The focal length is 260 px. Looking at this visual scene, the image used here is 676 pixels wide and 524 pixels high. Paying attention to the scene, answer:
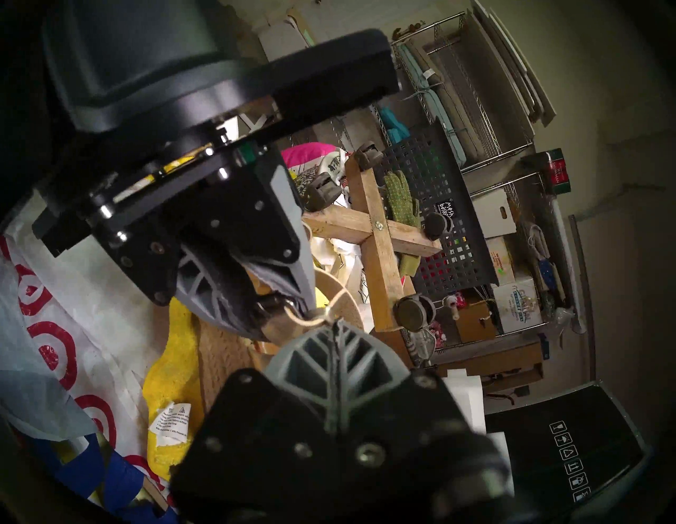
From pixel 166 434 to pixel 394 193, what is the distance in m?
0.518

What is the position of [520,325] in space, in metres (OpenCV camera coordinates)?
(1.537, 0.579, 1.941)

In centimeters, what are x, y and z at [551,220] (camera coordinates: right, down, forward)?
(169.8, -27.2, 178.6)

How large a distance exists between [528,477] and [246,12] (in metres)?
4.265

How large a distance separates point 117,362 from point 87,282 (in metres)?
0.054

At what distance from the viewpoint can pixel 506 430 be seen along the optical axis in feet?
3.313

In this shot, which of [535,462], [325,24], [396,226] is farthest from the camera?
[325,24]

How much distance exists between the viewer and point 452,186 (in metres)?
0.683

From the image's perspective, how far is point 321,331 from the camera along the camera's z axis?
105 mm

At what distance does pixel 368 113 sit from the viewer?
234.0 cm

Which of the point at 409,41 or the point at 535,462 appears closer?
the point at 535,462

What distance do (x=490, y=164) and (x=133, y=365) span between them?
8.716 feet

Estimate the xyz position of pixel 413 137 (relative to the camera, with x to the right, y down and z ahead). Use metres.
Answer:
(0.226, -0.336, 0.710)

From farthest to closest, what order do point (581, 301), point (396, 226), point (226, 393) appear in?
point (581, 301)
point (396, 226)
point (226, 393)

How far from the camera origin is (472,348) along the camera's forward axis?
7.808ft

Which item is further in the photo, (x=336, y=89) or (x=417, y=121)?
(x=417, y=121)

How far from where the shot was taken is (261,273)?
9.4 cm

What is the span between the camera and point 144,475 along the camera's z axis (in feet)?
0.429

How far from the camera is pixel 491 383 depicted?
2447 millimetres

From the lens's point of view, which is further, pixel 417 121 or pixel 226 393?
pixel 417 121

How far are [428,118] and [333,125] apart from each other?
930 millimetres

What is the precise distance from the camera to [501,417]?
1.110m

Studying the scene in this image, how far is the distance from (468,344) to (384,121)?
2096mm
